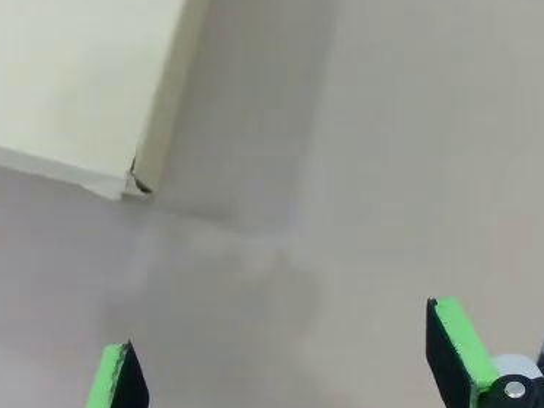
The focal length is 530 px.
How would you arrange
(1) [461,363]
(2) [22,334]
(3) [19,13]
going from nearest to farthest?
1. (1) [461,363]
2. (3) [19,13]
3. (2) [22,334]

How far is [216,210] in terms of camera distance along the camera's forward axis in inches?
15.95

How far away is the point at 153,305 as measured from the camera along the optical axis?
39.4 centimetres

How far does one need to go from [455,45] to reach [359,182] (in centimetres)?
15.9

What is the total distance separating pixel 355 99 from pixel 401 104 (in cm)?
4.1

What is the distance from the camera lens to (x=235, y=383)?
1.304 ft

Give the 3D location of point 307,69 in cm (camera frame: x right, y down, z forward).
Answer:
(2.9, -11.1, 42.3)

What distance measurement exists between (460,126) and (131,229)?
288 millimetres

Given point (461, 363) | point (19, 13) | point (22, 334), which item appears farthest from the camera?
point (22, 334)

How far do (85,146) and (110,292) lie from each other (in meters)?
0.151

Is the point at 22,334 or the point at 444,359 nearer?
the point at 444,359

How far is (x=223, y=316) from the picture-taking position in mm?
400

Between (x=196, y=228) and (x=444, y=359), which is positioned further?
(x=196, y=228)

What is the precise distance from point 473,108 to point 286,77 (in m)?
0.169

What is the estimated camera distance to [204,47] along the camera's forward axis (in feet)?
1.359

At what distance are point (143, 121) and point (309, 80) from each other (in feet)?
0.586

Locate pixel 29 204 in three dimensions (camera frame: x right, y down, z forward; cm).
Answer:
(-19.1, 0.2, 38.7)

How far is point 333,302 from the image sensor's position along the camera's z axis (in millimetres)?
411

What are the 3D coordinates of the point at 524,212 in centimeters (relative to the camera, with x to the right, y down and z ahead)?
(22.6, 0.9, 43.7)

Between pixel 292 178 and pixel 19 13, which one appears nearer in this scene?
pixel 19 13

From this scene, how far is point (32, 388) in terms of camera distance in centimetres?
37.7

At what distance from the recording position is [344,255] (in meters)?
0.415

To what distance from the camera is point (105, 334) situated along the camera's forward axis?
38.8cm
